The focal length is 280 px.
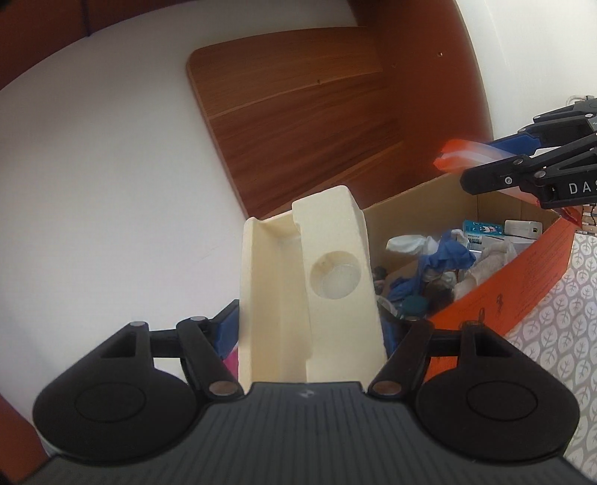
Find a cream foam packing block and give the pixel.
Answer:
[310, 284]

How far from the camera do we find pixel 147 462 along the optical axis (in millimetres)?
37

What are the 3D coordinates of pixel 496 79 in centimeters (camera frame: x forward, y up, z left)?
(32.6, 28.9, -31.1)

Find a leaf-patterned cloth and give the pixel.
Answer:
[560, 336]

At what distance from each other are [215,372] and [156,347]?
0.097 feet

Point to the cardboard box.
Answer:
(410, 198)

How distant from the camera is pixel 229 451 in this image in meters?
0.04

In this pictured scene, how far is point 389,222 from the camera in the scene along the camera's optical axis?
278 millimetres

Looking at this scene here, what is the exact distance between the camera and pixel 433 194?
28.9 centimetres

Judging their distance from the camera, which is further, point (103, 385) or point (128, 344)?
point (128, 344)

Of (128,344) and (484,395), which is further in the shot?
(128,344)

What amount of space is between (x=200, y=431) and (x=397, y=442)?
4.0cm

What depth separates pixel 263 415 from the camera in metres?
0.05

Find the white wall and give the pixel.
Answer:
[112,168]

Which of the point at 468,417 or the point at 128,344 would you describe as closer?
the point at 468,417

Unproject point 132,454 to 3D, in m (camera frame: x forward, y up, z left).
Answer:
(0.037, -0.042, 0.036)

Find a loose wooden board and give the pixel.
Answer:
(306, 131)

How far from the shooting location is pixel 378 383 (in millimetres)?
64

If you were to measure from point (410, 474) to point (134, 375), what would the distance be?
0.07 meters

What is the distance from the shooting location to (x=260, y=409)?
5.3 centimetres

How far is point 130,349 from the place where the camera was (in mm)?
75

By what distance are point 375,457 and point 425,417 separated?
0.01 meters
